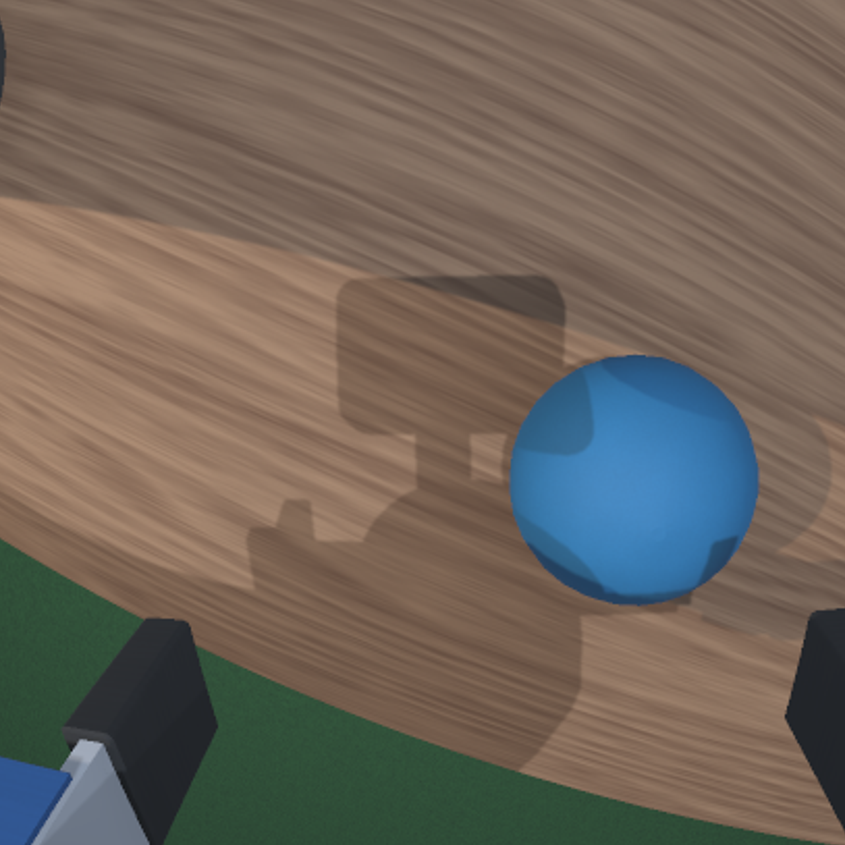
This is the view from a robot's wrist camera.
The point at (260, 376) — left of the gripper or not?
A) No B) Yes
B

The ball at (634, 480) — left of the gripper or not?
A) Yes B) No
B

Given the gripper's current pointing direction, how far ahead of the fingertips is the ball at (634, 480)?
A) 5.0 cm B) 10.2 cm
A

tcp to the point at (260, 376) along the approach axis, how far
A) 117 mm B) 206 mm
A

